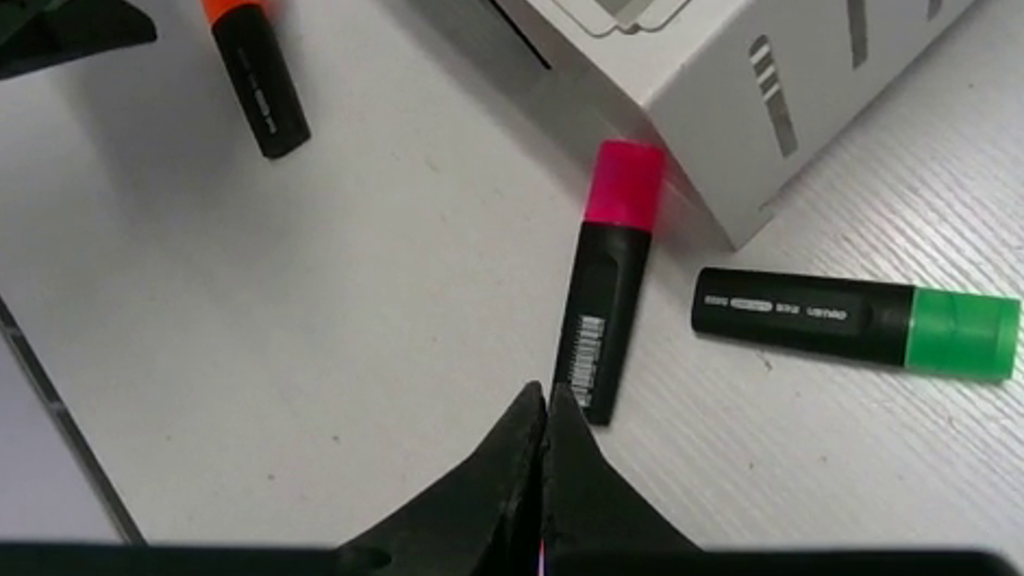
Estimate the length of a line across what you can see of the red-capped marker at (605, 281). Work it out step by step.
Real span ≈ 2.6 cm
Endpoints: (573, 274), (640, 289)
Apparent span = sqrt((640 - 573)^2 + (289 - 274)^2) = 69 px
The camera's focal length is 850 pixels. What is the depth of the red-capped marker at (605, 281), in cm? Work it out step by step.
Depth = focal length * real span / apparent span = 850 * 2.6 / 69 = 32.0 cm
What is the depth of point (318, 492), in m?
0.351
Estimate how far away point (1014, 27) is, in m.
0.294
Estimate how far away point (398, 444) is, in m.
0.343
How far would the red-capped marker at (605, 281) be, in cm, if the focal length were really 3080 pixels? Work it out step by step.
Depth = focal length * real span / apparent span = 3080 * 2.6 / 69 = 116.1 cm
